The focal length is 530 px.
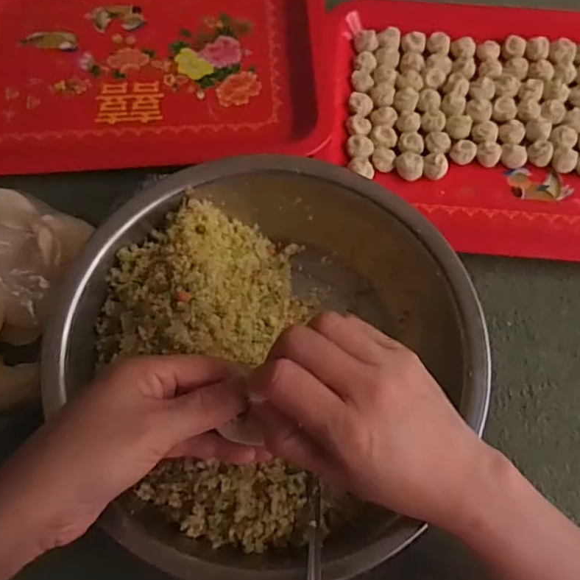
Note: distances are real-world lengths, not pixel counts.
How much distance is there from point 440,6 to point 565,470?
441mm

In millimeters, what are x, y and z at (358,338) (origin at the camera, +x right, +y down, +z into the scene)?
(34, 24, 260)

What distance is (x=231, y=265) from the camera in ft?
1.318

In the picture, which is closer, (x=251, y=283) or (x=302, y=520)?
(x=302, y=520)

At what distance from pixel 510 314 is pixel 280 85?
29.5cm

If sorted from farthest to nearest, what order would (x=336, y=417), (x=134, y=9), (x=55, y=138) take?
1. (x=134, y=9)
2. (x=55, y=138)
3. (x=336, y=417)

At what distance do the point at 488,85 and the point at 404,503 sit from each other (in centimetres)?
40.5

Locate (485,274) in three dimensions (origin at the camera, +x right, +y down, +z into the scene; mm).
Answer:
(164, -13, 443)

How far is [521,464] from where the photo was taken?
39.0 centimetres

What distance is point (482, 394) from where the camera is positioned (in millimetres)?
335

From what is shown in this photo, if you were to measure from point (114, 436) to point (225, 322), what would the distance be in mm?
131

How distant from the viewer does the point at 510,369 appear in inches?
16.35

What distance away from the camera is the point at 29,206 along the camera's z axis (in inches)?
16.38

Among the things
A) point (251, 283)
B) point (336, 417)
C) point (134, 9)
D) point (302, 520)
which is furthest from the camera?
point (134, 9)

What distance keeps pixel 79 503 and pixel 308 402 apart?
4.30 inches

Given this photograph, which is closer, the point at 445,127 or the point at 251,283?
the point at 251,283

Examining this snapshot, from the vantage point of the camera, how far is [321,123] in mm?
474

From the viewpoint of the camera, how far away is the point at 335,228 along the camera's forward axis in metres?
0.420

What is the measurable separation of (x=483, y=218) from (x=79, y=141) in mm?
364

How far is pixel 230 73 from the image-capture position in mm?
514

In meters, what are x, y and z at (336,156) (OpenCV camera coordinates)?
(0.041, -0.117, 0.470)

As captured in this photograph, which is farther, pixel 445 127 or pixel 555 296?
pixel 445 127

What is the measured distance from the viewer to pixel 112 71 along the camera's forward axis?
51.4 centimetres
